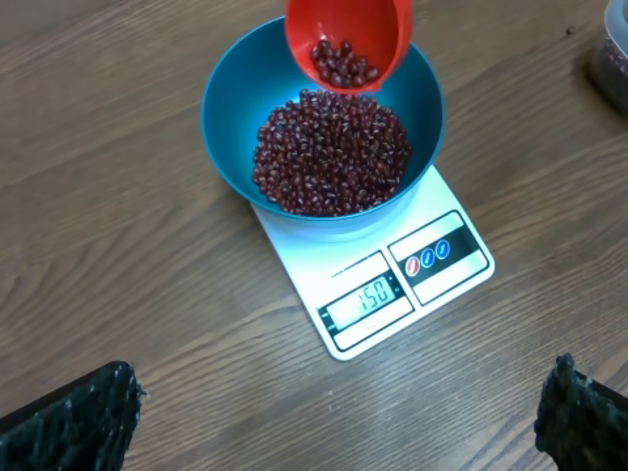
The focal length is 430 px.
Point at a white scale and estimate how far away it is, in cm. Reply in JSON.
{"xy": [377, 270], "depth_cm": 34.0}
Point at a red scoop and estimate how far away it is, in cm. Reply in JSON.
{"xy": [372, 24], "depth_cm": 22.0}
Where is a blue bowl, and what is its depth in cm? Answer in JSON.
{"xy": [258, 79], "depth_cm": 33.5}
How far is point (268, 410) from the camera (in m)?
0.326
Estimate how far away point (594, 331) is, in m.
0.346
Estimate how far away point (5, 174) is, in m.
0.387
